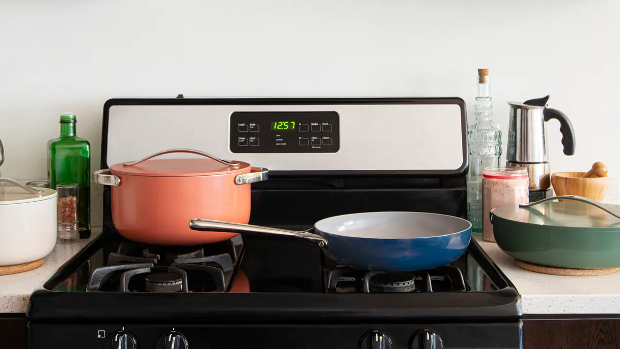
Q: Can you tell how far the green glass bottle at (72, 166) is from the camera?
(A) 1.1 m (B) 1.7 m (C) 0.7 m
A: B
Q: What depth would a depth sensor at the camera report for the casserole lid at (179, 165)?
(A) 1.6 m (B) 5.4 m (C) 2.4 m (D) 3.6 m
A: A
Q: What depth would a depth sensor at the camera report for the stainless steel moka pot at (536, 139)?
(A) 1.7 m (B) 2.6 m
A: A
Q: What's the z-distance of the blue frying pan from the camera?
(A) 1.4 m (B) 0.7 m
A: A
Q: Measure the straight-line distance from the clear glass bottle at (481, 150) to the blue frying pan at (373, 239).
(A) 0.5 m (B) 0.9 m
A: A
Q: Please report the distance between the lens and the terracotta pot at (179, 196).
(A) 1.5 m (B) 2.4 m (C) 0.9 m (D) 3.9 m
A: A
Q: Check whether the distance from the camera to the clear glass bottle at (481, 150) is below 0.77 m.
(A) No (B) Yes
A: A
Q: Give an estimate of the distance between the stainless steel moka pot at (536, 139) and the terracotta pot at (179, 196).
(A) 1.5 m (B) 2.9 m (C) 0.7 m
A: C
